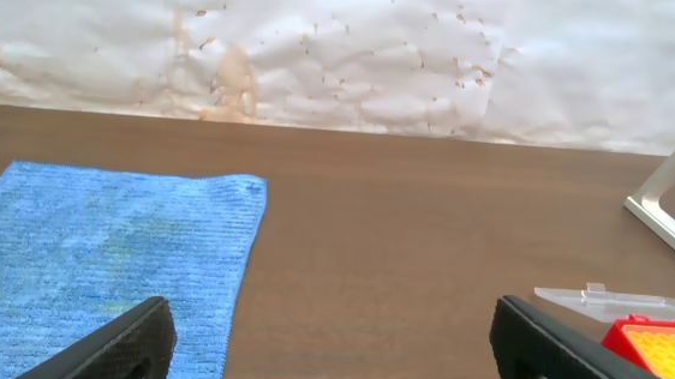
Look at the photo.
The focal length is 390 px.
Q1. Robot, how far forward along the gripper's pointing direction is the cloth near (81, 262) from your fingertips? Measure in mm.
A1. Roughly 176 mm ahead of the tips.

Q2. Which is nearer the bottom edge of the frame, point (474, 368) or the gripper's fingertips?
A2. Point (474, 368) is closer to the bottom edge than the gripper's fingertips.

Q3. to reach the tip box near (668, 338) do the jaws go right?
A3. Yes

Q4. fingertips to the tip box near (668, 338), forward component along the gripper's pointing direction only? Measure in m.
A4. Roughly 0.11 m ahead of the tips.

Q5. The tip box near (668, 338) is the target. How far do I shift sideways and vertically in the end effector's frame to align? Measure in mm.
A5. You'd move 203 mm right and 118 mm down.

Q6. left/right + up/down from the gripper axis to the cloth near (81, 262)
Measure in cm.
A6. Shift 22 cm left and 14 cm down.

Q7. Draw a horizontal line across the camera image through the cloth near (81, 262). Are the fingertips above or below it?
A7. The fingertips appear below the cloth near (81, 262) in the camera image.

